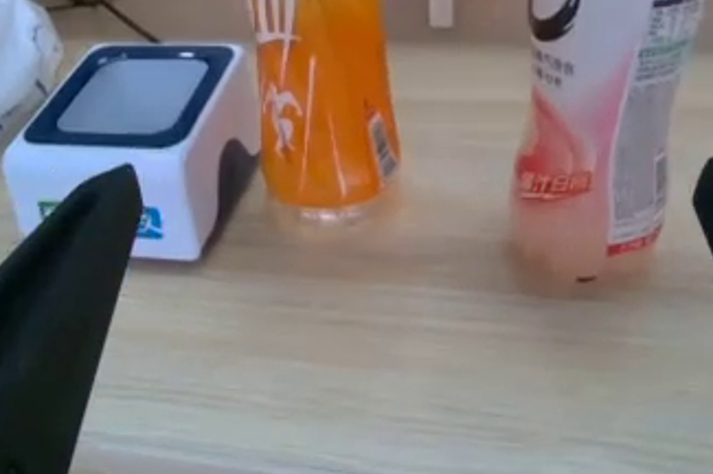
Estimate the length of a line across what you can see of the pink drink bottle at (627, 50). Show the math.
True size ~ 5.5 cm
Endpoints: (531, 46), (689, 54)
Size in pixels = sqrt((689 - 531)**2 + (54 - 46)**2) = 158 px
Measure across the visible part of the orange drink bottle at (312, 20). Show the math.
True size ~ 5.5 cm
Endpoints: (252, 24), (381, 16)
Size in pixels = sqrt((381 - 252)**2 + (24 - 16)**2) = 129 px
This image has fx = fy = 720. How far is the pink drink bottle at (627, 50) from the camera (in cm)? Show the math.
Distance = focal length * true size / size in pixels = 720 * 5.5 / 158 = 25.1 cm
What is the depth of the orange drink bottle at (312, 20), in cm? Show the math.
Distance = focal length * true size / size in pixels = 720 * 5.5 / 129 = 30.7 cm
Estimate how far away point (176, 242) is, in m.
0.336
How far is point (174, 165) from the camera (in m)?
0.320
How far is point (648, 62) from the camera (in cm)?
24.1
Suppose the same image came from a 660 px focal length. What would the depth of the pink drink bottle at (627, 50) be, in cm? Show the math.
Distance = focal length * true size / size in pixels = 660 * 5.5 / 158 = 23.0 cm
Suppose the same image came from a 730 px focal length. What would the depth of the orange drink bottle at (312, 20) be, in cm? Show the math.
Distance = focal length * true size / size in pixels = 730 * 5.5 / 129 = 31.1 cm
